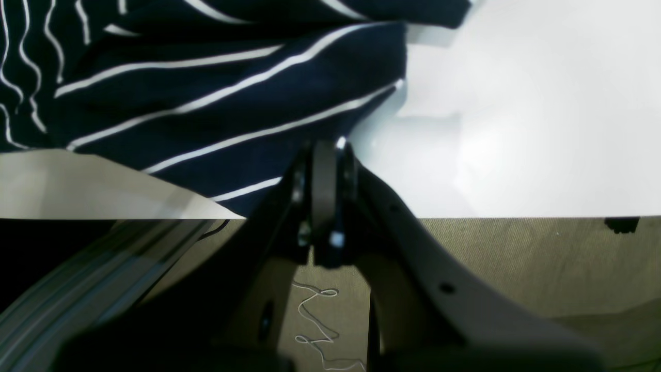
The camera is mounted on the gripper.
Is it more than 2000 millimeters from the camera to the spot at 503,236?
[A] No
[B] Yes
A
Is it more than 60 millimeters from the camera to the spot at 280,95?
[A] Yes
[B] No
A
Is it more than 220 millimeters from the camera to the spot at 250,62?
[A] No
[B] Yes
A
Is it more than 90 millimeters from the camera to the spot at 80,159?
[A] Yes
[B] No
A
